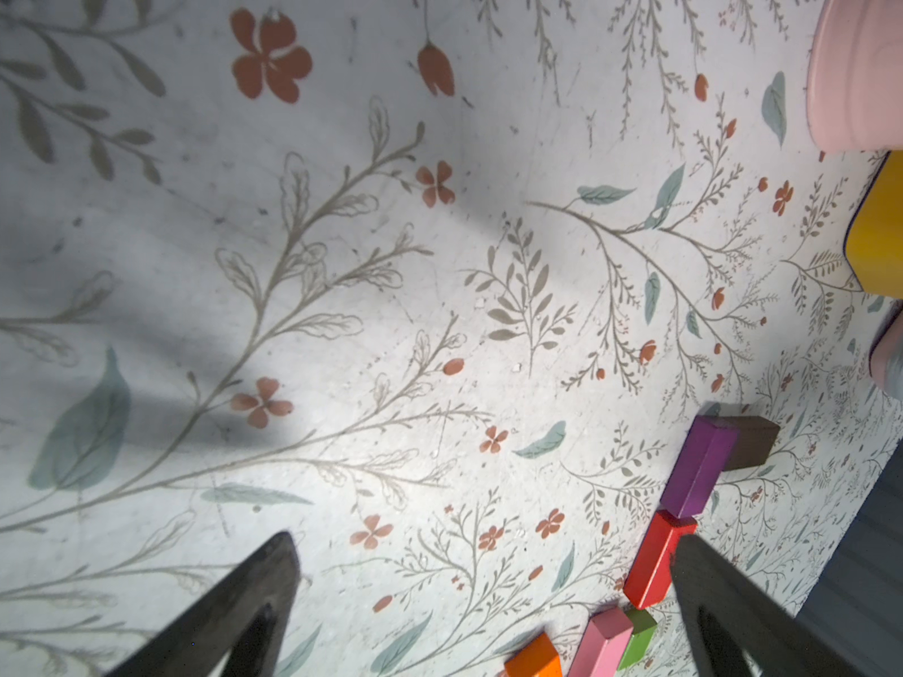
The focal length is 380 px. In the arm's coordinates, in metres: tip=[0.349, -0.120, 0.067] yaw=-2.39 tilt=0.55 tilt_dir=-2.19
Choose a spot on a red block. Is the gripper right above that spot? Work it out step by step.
Red block: at (648, 581)
Where the gripper would land: (416, 444)
Gap right in the picture ≈ 0.139 m
Gap up in the picture ≈ -0.140 m
Picture right, in the arm's axes = (cos(yaw), sin(yaw)) = (cos(-2.39), sin(-2.39)) = (-0.731, -0.683)
Picture up, in the arm's axes = (-sin(yaw), cos(yaw)) = (0.683, -0.731)
Move = gap right * picture right + gap up * picture up = 0.139 * (-0.731, -0.683) + (-0.140) * (0.683, -0.731) = (-0.197, 0.007) m
New position = tip + move = (0.349, -0.120) + (-0.197, 0.007) = (0.152, -0.113) m
Length of the move = sqrt((-0.197)^2 + 0.007^2) = 0.197 m
Lined up (within 0.02 m)? 0.197 >= 0.02, so no
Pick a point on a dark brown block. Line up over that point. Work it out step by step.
Dark brown block: at (757, 433)
Where the gripper would land: (416, 444)
Gap right in the picture ≈ 0.221 m
Gap up in the picture ≈ -0.061 m (as if seen from straight overhead; perspective puts the point's pixel above the landing spot)
Picture right, in the arm's axes = (cos(yaw), sin(yaw)) = (cos(-2.39), sin(-2.39)) = (-0.731, -0.683)
Picture up, in the arm's axes = (-sin(yaw), cos(yaw)) = (0.683, -0.731)
Move = gap right * picture right + gap up * picture up = 0.221 * (-0.731, -0.683) + (-0.061) * (0.683, -0.731) = (-0.203, -0.106) m
New position = tip + move = (0.349, -0.120) + (-0.203, -0.106) = (0.146, -0.226) m
Length of the move = sqrt((-0.203)^2 + (-0.106)^2) = 0.229 m
Lined up before moving (within 0.02 m)? 0.229 >= 0.02, so no
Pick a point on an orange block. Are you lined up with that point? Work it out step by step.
Orange block: at (535, 652)
Where the gripper would land: (416, 444)
Gap right in the picture ≈ 0.059 m
Gap up in the picture ≈ -0.149 m
Picture right, in the arm's axes = (cos(yaw), sin(yaw)) = (cos(-2.39), sin(-2.39)) = (-0.731, -0.683)
Picture up, in the arm's axes = (-sin(yaw), cos(yaw)) = (0.683, -0.731)
Move = gap right * picture right + gap up * picture up = 0.059 * (-0.731, -0.683) + (-0.149) * (0.683, -0.731) = (-0.145, 0.069) m
New position = tip + move = (0.349, -0.120) + (-0.145, 0.069) = (0.204, -0.051) m
Length of the move = sqrt((-0.145)^2 + 0.069^2) = 0.161 m
Lined up (within 0.02 m)? 0.161 >= 0.02, so no
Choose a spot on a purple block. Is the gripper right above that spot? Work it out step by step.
Purple block: at (709, 445)
Where the gripper would land: (416, 444)
Gap right in the picture ≈ 0.168 m
Gap up in the picture ≈ -0.052 m
Picture right, in the arm's axes = (cos(yaw), sin(yaw)) = (cos(-2.39), sin(-2.39)) = (-0.731, -0.683)
Picture up, in the arm's axes = (-sin(yaw), cos(yaw)) = (0.683, -0.731)
Move = gap right * picture right + gap up * picture up = 0.168 * (-0.731, -0.683) + (-0.052) * (0.683, -0.731) = (-0.158, -0.077) m
New position = tip + move = (0.349, -0.120) + (-0.158, -0.077) = (0.191, -0.197) m
Length of the move = sqrt((-0.158)^2 + (-0.077)^2) = 0.176 m
Lined up (within 0.02 m)? 0.176 >= 0.02, so no
